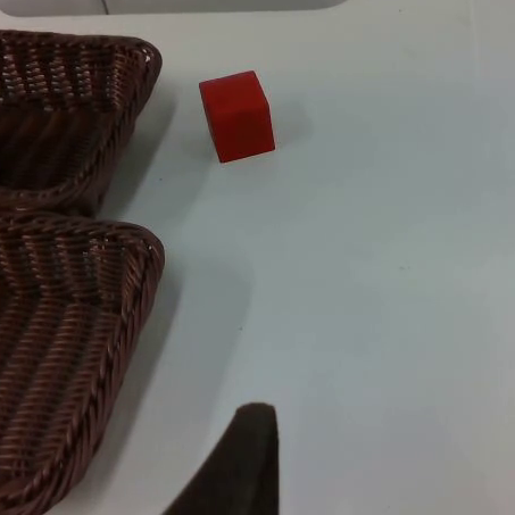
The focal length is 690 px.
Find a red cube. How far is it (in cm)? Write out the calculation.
Position in the image: (237, 116)
Edges: (228, 75), (249, 156)
Span in pixels = √((249 − 228)² + (156 − 75)²) = 84 px
Physical span ≈ 6.9 cm
Distance from the camera = focal length × physical span ÷ span in pixels = 690 × 6.9 ÷ 84 = 56.7 cm
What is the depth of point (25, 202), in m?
0.475
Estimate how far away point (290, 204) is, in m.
0.545
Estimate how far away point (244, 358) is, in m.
0.456
